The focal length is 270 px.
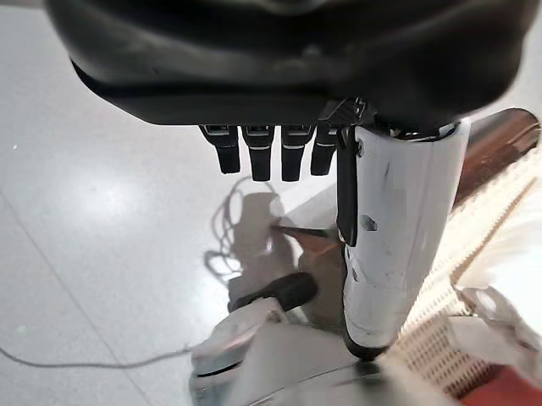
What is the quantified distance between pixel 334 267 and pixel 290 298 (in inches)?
4.68

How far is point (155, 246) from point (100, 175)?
185 mm

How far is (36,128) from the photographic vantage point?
562 millimetres

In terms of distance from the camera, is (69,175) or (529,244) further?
(69,175)

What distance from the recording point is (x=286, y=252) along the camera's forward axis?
579 millimetres

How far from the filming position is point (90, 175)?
560mm

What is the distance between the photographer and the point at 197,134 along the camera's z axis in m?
0.59

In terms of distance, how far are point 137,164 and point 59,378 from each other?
0.42 metres

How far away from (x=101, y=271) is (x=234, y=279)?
258 millimetres

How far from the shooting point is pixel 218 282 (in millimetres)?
558

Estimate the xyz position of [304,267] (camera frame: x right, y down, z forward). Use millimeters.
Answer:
(55, 144, 579)

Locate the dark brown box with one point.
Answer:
(500,144)

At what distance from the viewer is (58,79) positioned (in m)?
0.58

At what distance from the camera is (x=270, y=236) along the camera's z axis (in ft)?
1.91

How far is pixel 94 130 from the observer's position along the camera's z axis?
57.3cm

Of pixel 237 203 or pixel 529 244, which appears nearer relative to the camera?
pixel 529 244

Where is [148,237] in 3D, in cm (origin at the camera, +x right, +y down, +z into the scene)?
(-26.1, 7.6, 55.6)
